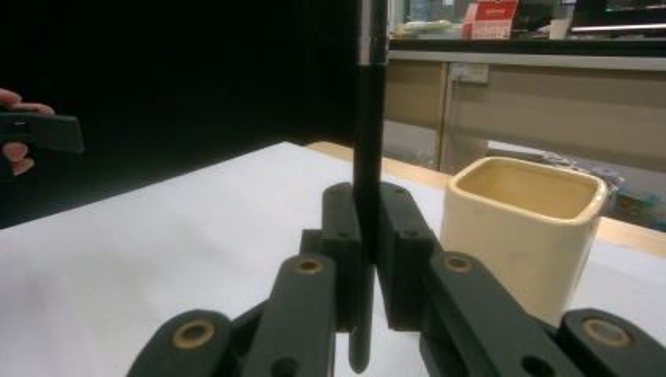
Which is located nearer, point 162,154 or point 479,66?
point 162,154

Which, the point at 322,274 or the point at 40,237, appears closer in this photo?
the point at 322,274

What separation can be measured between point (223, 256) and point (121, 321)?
0.339ft

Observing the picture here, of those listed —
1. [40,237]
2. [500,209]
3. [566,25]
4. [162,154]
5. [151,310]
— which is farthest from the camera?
[566,25]

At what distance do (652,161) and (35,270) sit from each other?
166.6 centimetres

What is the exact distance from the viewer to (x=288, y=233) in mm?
387

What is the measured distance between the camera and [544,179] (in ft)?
0.810

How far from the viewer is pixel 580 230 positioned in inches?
7.21

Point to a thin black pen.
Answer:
(369, 157)

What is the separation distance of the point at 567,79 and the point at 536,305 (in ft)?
4.456

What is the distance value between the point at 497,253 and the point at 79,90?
0.902 meters

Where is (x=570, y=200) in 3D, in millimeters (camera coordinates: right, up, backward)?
(167, -8, -238)

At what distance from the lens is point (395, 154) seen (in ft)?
7.536

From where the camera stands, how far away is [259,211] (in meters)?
0.435

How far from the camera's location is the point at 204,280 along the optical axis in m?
0.321

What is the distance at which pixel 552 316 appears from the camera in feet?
0.690

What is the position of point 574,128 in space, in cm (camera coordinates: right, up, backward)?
(92.7, 23.2, -130.2)

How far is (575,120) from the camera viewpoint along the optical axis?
4.222 ft
